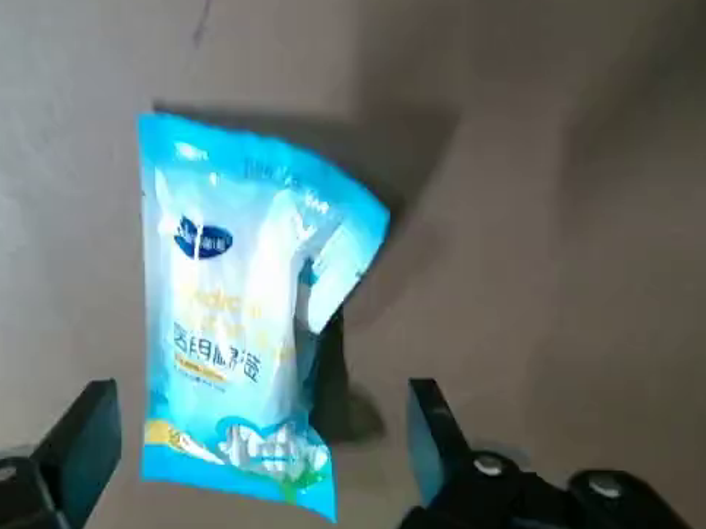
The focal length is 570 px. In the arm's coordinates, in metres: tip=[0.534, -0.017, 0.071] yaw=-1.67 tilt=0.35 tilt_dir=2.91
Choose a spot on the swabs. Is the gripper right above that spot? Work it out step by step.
Swabs: at (247, 307)
Spot straight below the gripper: (281, 281)
Offset right in the picture ≈ -0.013 m
Offset up in the picture ≈ -0.013 m
Picture right, in the arm's axes = (cos(yaw), sin(yaw)) = (cos(-1.67), sin(-1.67)) = (-0.099, -0.995)
Picture up, in the arm's axes = (-sin(yaw), cos(yaw)) = (0.995, -0.099)
Move = offset right × picture right + offset up × picture up = -0.013 × (-0.099, -0.995) + (-0.013) × (0.995, -0.099) = (-0.012, 0.014) m
New position = tip + move = (0.534, -0.017) + (-0.012, 0.014) = (0.522, -0.003) m
Length of the move = √((-0.012)² + 0.014²) = 0.018 m
Lined up (within 0.02 m)? 0.018 < 0.02, so yes
